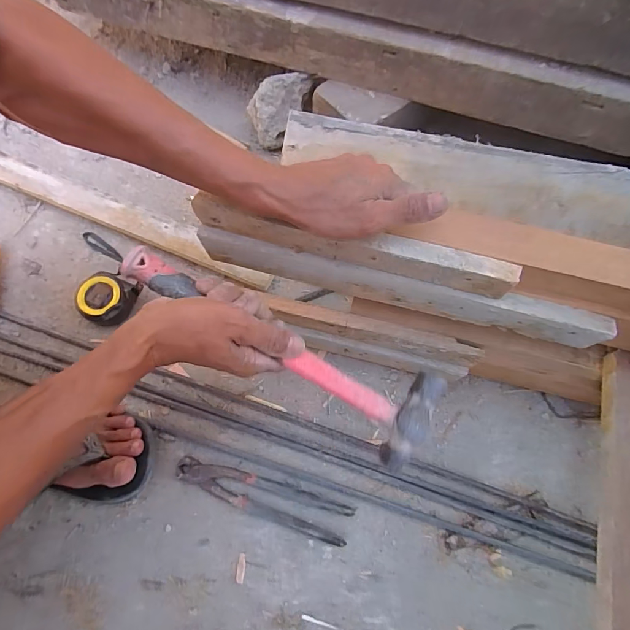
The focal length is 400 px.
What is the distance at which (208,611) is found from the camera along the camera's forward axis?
458 mm

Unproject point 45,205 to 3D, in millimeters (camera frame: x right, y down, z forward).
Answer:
(-434, -176, 622)

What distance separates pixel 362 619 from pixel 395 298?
14.45 inches

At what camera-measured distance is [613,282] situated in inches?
13.46

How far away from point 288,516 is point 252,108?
0.601m

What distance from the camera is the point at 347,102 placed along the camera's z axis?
592 mm

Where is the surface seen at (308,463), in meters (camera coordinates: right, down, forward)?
(-0.009, 0.190, 0.509)

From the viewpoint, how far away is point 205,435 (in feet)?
1.695

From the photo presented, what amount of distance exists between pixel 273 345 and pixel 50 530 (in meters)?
0.400

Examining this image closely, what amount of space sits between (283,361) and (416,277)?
0.480 ft

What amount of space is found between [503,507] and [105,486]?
47.7 centimetres

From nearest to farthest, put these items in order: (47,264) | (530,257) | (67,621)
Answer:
(530,257) < (67,621) < (47,264)

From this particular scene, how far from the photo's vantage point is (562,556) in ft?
1.567

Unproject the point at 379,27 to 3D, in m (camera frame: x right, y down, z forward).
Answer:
(0.088, -0.394, 0.540)

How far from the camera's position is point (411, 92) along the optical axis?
58.0 centimetres

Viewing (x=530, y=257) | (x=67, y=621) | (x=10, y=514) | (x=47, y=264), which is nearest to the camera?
(x=10, y=514)

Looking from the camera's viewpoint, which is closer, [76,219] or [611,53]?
[611,53]

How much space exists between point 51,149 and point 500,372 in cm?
78.2

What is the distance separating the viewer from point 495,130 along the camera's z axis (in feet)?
1.906

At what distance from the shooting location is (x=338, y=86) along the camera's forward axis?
0.608 m

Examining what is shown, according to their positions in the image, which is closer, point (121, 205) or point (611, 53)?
point (611, 53)

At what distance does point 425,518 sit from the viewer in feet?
1.601

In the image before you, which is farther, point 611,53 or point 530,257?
point 611,53
